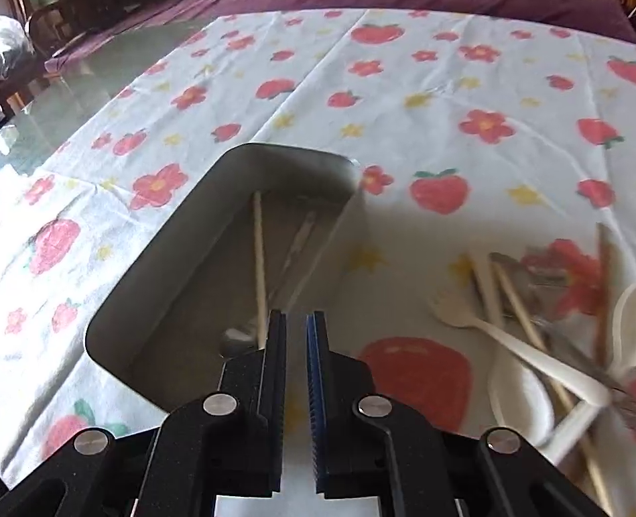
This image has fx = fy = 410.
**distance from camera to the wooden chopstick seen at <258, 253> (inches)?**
12.3 inches

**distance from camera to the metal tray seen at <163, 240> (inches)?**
11.1 inches

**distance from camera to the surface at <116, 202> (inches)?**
15.7 inches

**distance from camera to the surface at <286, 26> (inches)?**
24.4 inches

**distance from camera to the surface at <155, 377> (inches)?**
10.5 inches

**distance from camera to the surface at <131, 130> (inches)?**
19.3 inches

